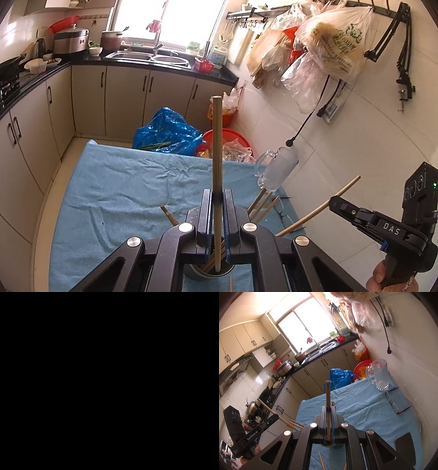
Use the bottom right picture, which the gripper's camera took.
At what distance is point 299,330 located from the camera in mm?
1540

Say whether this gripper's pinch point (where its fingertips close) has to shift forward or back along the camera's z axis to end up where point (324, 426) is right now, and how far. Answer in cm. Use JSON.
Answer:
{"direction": "back", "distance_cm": 4.8}

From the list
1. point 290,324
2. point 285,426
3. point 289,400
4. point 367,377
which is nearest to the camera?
point 367,377

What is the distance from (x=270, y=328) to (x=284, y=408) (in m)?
1.928

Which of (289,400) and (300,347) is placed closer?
(289,400)

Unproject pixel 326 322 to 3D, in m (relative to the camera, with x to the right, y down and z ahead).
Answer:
(-0.006, -1.382, 1.429)

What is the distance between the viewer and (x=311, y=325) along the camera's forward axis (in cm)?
147.8

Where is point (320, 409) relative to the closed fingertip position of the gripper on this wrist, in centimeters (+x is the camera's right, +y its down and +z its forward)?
(-4.2, 11.1, 40.4)

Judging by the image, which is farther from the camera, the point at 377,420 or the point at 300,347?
the point at 300,347

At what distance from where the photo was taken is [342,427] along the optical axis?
77mm

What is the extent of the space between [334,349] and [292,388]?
1.028 m

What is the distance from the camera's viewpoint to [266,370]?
5.193ft

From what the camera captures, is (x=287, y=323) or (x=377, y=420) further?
(x=287, y=323)

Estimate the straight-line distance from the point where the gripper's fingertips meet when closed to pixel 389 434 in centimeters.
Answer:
30.4

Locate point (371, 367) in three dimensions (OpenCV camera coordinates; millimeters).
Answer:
(218, -94, 364)

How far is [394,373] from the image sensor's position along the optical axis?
1.662 ft

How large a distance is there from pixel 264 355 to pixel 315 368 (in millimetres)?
1143

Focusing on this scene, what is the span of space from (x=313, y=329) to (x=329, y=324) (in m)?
0.373

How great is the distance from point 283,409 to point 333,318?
1.903 m

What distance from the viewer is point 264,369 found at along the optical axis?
1.530 meters

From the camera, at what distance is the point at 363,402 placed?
0.405 m

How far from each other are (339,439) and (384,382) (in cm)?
41.1

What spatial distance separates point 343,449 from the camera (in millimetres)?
282

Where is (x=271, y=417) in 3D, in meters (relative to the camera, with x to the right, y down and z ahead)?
(-0.145, 0.080, 0.173)

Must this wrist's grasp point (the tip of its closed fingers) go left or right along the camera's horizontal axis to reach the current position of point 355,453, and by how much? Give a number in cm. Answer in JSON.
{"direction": "right", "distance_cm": 2.0}

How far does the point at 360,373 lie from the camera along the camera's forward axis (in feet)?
2.782

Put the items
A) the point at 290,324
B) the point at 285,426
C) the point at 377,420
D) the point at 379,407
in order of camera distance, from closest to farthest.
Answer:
the point at 377,420
the point at 379,407
the point at 285,426
the point at 290,324
